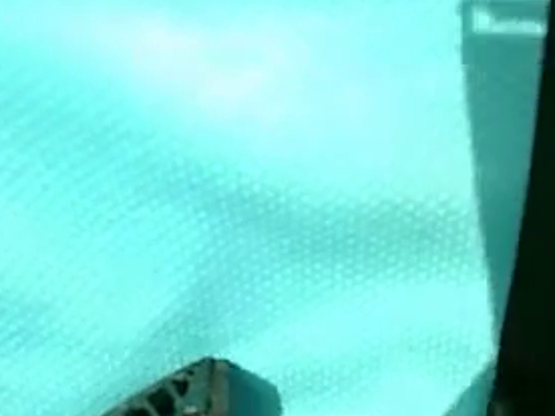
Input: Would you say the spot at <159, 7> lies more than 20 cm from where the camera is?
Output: no
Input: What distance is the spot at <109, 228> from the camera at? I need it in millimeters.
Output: 113 mm
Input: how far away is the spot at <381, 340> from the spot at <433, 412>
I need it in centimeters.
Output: 1.4 cm
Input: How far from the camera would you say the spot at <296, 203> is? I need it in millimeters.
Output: 110 mm
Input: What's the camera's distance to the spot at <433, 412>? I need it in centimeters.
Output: 12.4 cm
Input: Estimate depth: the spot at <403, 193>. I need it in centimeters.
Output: 10.9 cm
